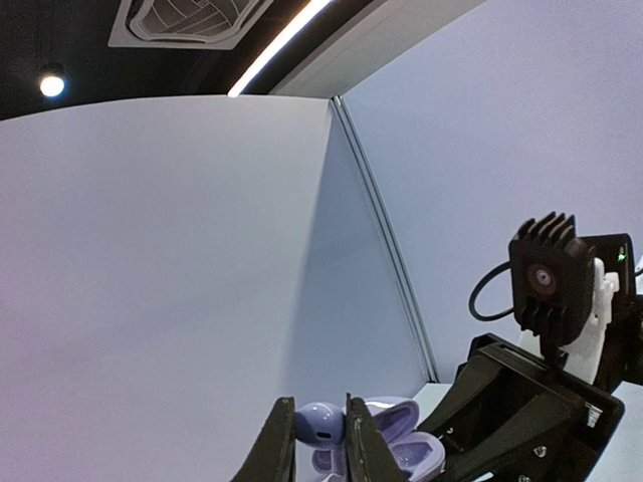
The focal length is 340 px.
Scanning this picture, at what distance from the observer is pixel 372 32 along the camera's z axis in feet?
8.07

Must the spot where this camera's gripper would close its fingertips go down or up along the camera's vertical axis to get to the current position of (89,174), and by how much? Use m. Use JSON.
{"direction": "up", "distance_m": 0.166}

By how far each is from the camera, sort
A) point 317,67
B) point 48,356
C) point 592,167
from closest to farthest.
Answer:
point 48,356
point 592,167
point 317,67

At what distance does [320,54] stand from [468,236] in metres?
2.52

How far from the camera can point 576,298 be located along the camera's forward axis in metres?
0.11

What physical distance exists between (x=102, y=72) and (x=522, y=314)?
2884mm

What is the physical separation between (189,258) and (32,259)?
0.984ft

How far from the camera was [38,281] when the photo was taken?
434mm

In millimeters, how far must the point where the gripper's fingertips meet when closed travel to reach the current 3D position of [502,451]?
86

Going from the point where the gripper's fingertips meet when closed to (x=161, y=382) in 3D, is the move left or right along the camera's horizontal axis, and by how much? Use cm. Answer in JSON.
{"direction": "left", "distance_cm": 28.3}

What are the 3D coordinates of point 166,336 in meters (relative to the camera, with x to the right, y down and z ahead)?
(-0.277, 0.183, 0.561)

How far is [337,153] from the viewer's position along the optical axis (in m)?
0.97

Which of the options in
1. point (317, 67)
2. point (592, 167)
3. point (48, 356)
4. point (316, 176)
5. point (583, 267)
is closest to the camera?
point (583, 267)

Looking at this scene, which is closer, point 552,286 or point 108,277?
point 552,286

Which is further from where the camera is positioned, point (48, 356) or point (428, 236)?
point (428, 236)

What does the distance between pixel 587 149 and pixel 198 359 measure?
907 millimetres

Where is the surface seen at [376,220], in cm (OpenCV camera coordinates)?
(17.1, -4.6, 101.0)

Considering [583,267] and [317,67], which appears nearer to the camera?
[583,267]

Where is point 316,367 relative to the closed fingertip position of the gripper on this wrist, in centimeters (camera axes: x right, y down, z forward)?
(-0.5, 25.0, 65.9)

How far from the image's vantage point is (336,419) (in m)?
0.09

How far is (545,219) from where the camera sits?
4.92 inches

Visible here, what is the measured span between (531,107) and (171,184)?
2.607 feet

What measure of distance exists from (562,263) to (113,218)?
0.64 meters

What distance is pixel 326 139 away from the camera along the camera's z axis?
3.137ft

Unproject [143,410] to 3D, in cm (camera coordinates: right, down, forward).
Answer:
(-31.0, 30.7, 49.6)

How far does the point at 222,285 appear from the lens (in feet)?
2.15

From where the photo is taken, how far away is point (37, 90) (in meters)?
1.69
